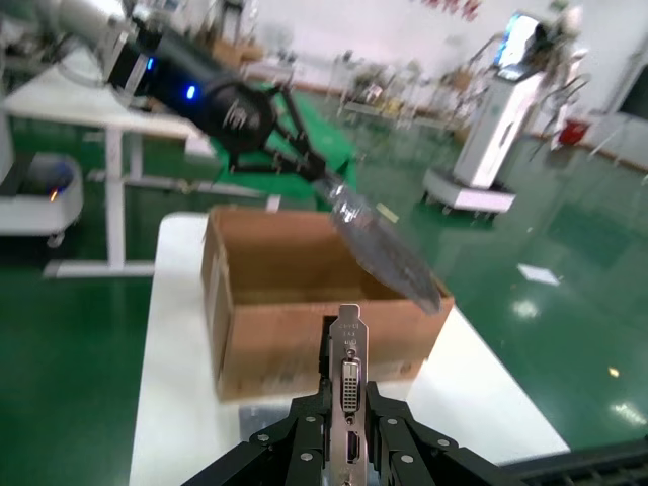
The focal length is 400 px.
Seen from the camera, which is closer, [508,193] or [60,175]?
[60,175]

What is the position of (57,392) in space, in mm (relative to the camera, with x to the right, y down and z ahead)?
(-810, 443, 1182)

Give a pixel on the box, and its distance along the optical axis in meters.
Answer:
(293, 293), 0.739 meters

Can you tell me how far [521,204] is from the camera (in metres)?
4.095

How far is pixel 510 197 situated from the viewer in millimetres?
3348

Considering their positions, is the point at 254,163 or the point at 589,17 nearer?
the point at 254,163

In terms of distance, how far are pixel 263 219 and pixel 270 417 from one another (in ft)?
0.988

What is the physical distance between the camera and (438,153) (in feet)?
16.849

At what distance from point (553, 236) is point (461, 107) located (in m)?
3.220

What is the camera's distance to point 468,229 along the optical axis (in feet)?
10.460

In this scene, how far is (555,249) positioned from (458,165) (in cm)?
105.7

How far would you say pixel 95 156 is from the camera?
2.714 metres

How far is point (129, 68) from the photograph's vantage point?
14.08 inches

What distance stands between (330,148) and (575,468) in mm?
1350

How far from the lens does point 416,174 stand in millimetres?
4167

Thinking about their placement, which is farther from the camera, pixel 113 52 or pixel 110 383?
pixel 110 383

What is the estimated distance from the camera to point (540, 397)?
1717 mm

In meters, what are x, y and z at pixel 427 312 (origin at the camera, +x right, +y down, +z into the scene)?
(0.106, 0.070, 0.412)
